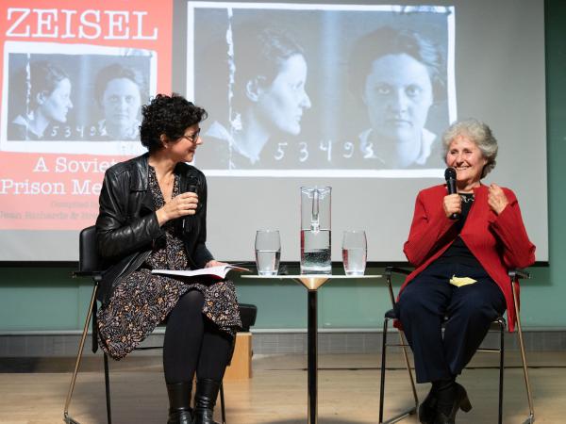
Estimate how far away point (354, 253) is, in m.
2.156
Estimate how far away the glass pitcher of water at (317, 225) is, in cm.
216.4
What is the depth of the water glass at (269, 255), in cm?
218.2
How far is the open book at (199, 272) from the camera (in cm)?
240.0
